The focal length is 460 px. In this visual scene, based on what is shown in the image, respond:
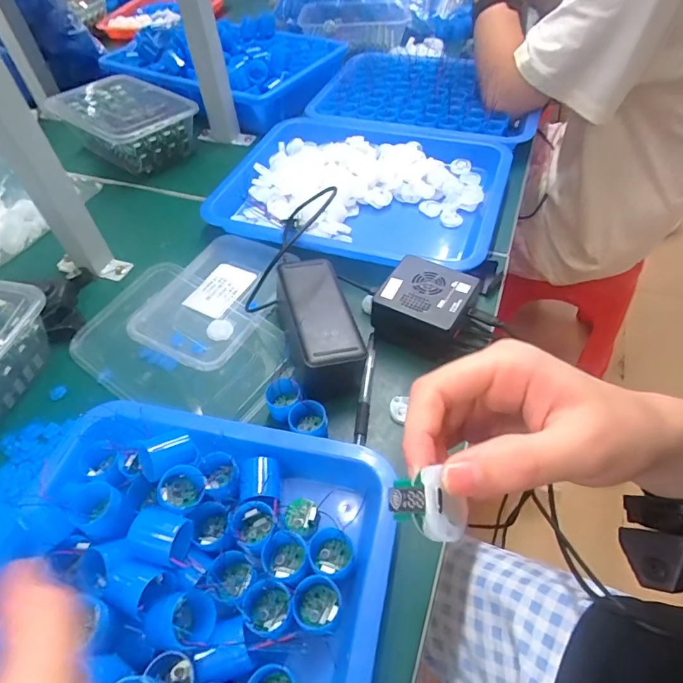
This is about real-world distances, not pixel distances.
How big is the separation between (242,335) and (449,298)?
196 mm

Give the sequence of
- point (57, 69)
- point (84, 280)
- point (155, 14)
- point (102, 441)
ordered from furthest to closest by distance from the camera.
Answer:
point (155, 14)
point (57, 69)
point (84, 280)
point (102, 441)

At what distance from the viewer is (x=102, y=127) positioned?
613mm

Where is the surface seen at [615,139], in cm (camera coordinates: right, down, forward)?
(41.2, -30.4, 69.2)

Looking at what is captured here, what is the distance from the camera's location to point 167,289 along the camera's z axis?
48.2 cm

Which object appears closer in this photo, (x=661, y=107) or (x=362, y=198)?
(x=362, y=198)

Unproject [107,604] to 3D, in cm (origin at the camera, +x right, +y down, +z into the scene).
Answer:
(-13.9, 15.7, 27.4)

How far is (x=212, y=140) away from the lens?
2.335 ft

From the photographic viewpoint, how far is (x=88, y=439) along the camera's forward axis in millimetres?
362

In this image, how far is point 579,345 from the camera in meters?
1.383

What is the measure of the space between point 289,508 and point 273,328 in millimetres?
180

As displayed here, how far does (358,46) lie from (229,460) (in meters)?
0.820

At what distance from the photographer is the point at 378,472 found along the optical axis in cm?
32.9

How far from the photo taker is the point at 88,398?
41.3 centimetres

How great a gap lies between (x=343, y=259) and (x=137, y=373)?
24.6 cm

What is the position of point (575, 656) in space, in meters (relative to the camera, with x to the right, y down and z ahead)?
(0.196, 0.264, 0.385)

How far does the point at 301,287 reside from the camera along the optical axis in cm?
41.3

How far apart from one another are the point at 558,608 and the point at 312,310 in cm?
36.1

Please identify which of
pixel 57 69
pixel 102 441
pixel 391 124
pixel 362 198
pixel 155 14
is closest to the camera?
pixel 102 441

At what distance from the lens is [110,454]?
351 millimetres

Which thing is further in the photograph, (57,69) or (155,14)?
(155,14)

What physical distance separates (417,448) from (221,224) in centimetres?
42.9

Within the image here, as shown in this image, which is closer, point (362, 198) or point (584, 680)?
point (584, 680)
